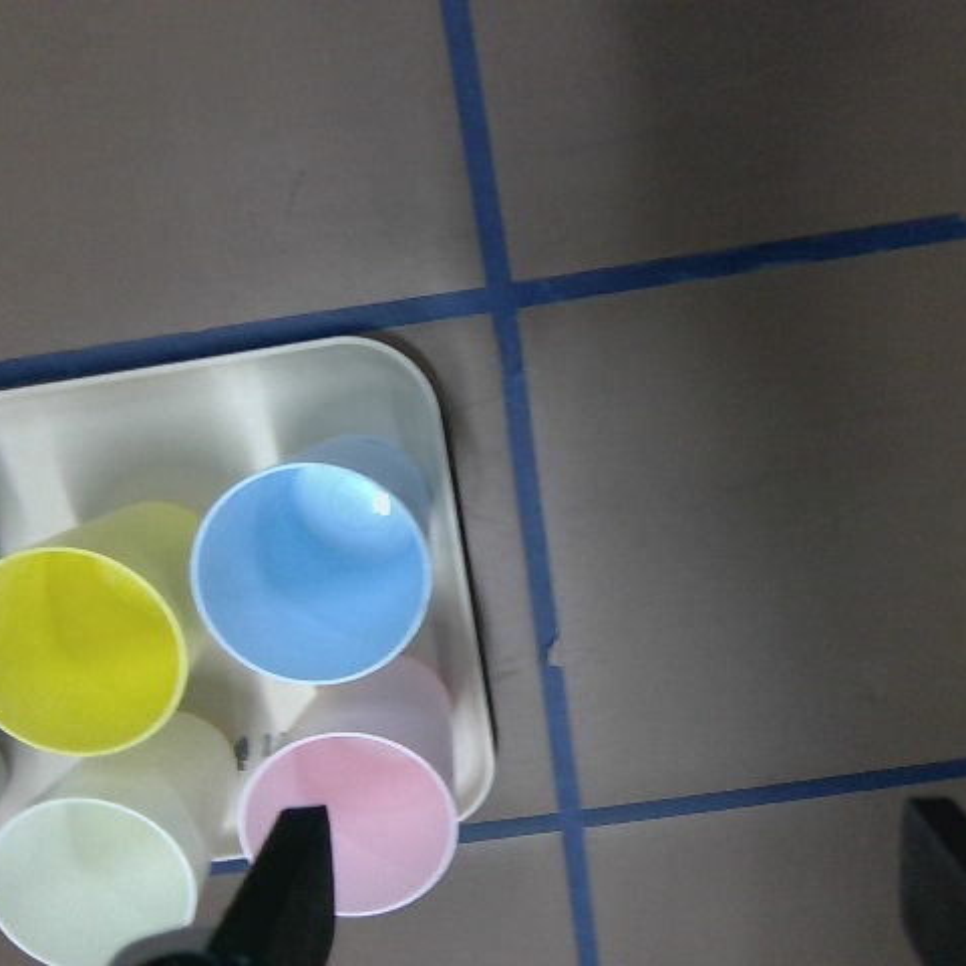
Question: What lateral offset separates the cup located at column 75, row 632 from the gripper's fingertips? Tell me briefly.
Answer: Roughly 7.3 inches to the left for the cup located at column 75, row 632.

Question: Does the TCP fall short of the cup located at column 75, row 632 after 4.2 inches along its heading? (yes/no)
Answer: Yes

